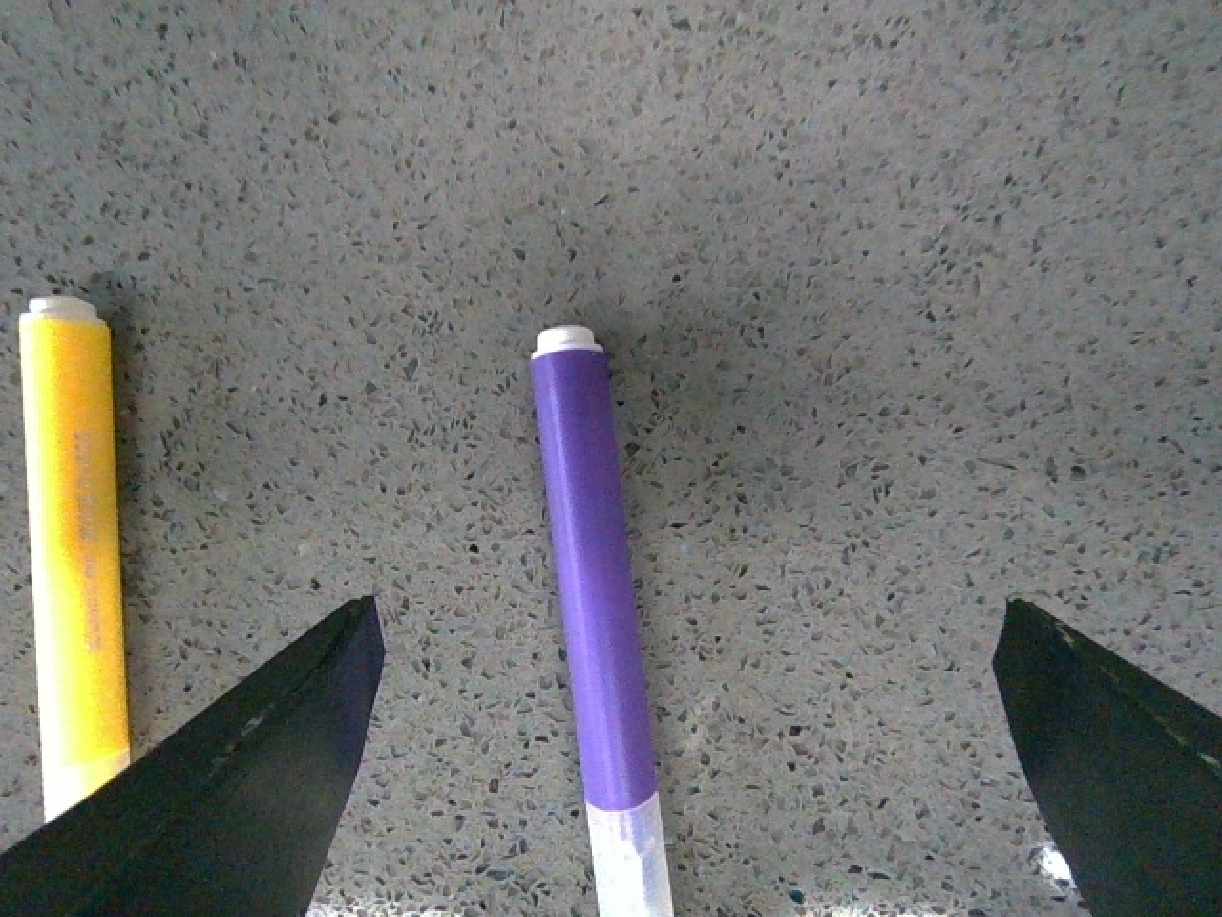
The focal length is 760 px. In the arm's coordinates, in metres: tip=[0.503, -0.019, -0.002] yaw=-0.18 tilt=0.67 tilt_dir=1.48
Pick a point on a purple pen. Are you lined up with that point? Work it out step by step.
Purple pen: at (566, 363)
Where the gripper would land if it went straight down: (666, 612)
Offset right in the image ≈ -0.021 m
Offset up in the image ≈ 0.048 m
Image right, in the arm's axes = (cos(yaw), sin(yaw)) = (cos(-0.18), sin(-0.18)) = (0.984, -0.179)
Image up, in the arm's axes = (-sin(yaw), cos(yaw)) = (0.179, 0.984)
Move = offset right * image right + offset up * image up = -0.021 * (0.984, -0.179) + 0.048 * (0.179, 0.984) = (-0.012, 0.051) m
Target = tip + move = (0.503, -0.019) + (-0.012, 0.051) = (0.491, 0.032) m
Length of the move = sqrt((-0.012)^2 + 0.051^2) = 0.052 m
Lined up (within 0.02 m)? 0.052 >= 0.02, so no
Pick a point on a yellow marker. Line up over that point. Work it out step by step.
Yellow marker: at (65, 339)
Where the gripper would land if it went straight down: (666, 612)
Offset right in the image ≈ -0.126 m
Offset up in the image ≈ 0.053 m
Image right, in the arm's axes = (cos(yaw), sin(yaw)) = (cos(-0.18), sin(-0.18)) = (0.984, -0.179)
Image up, in the arm's axes = (-sin(yaw), cos(yaw)) = (0.179, 0.984)
Move = offset right * image right + offset up * image up = -0.126 * (0.984, -0.179) + 0.053 * (0.179, 0.984) = (-0.114, 0.075) m
Target = tip + move = (0.503, -0.019) + (-0.114, 0.075) = (0.389, 0.056) m
Length of the move = sqrt((-0.114)^2 + 0.075^2) = 0.136 m
Lined up already (within 0.02 m)? 0.136 >= 0.02, so no
